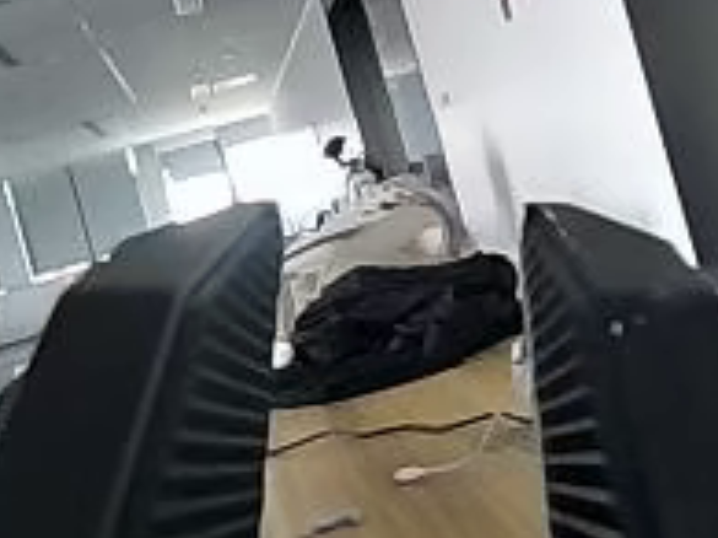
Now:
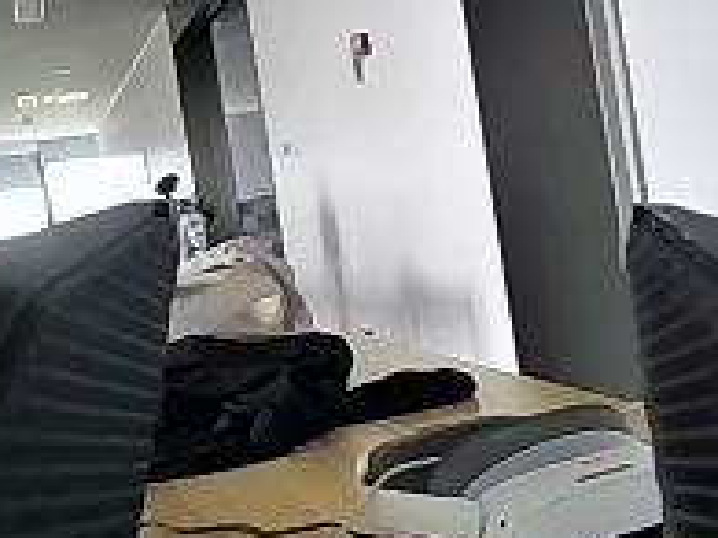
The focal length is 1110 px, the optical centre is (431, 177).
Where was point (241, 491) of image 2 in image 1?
[415, 399]
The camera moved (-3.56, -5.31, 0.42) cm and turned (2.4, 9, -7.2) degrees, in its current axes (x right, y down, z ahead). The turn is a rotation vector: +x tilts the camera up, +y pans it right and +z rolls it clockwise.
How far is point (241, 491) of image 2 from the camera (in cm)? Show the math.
Same point in image 1: (415, 399)
Lens distortion: small
Without the rotation = (415, 399) rotated by (-2.4, -9, 7.2) degrees = (207, 437)
Disparity in y = 437 - 491 = -54 px
Pixels from centre = 437 - 177 = 260 px
Depth = (focal length * move down - pixels from centre * move ahead) / disparity = (1110 * (-5.31) - 260 * 0.42) / (-54) = (-5894.1 - 109.2) / (-54) = -6003.3 / (-54) = 111.2 cm
